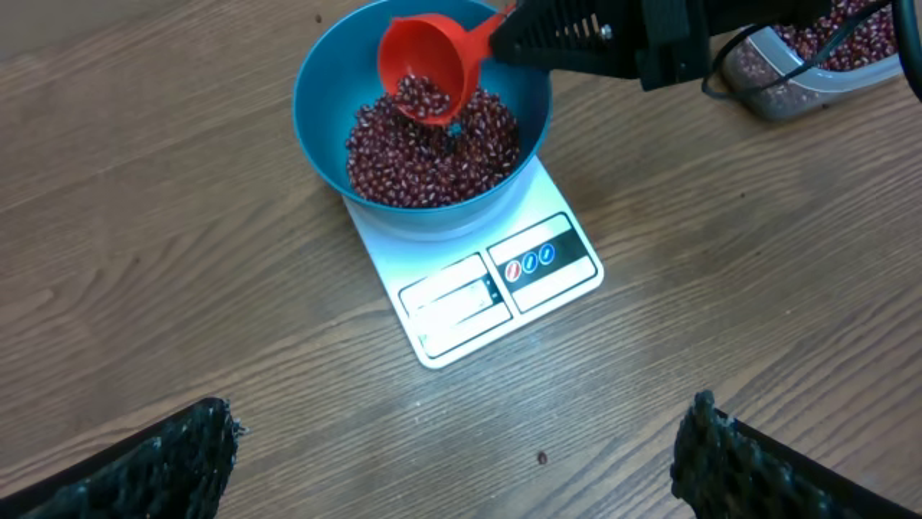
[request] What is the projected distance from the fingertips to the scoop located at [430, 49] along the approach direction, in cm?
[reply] 24.1 centimetres or so.
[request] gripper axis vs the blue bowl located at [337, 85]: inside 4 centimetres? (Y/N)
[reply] N
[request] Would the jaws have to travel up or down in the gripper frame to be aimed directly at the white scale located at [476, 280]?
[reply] Go down.
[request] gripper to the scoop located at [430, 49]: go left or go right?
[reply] Left, no doubt.
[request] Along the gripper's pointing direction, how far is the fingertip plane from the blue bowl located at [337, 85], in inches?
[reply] Something like 11.4 inches.
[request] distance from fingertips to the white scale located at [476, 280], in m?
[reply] 0.252 metres from the fingertips.
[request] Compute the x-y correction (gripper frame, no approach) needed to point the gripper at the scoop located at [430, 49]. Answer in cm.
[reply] Move the gripper 2.0 centimetres to the left and 6.3 centimetres up.
